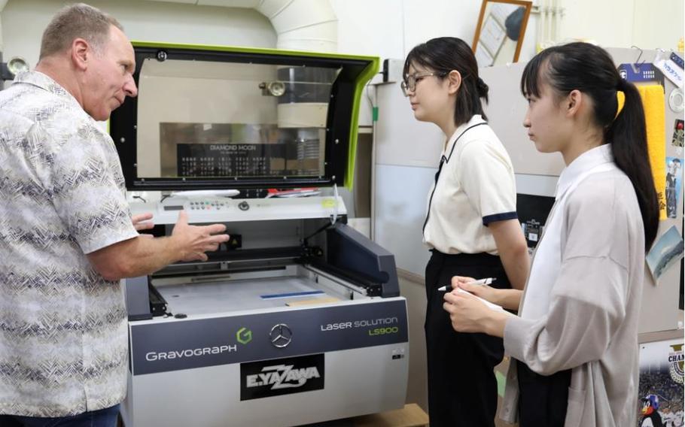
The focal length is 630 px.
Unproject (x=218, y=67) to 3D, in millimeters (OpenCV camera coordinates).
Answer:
(-415, -490, 2111)

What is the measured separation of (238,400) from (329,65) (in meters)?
1.14

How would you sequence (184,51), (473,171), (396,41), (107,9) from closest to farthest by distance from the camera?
(473,171) → (184,51) → (107,9) → (396,41)

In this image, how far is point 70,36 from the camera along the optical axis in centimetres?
126

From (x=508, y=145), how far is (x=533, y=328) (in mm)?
1077

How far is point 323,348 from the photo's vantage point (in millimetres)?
1865

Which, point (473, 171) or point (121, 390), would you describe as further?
point (473, 171)

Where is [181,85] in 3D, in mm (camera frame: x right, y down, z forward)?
(-536, -428, 2104)

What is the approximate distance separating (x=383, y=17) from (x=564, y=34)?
103 cm

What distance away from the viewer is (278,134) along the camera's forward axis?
2271 mm

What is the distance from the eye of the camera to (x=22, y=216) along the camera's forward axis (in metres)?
1.19

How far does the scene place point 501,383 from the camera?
2.11 metres

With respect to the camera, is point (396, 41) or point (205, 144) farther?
point (396, 41)

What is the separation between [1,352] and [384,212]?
1769 mm

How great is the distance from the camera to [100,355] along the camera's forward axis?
125 centimetres

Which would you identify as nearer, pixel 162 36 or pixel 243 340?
pixel 243 340

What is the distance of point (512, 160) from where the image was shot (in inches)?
81.6

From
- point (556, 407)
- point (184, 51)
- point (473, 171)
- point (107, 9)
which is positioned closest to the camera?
point (556, 407)

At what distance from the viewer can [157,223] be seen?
204 cm

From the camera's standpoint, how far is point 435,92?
1791mm

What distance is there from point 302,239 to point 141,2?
1.16m

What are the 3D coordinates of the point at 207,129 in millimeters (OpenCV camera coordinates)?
(-466, -289, 2174)

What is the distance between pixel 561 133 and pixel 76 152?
35.4 inches
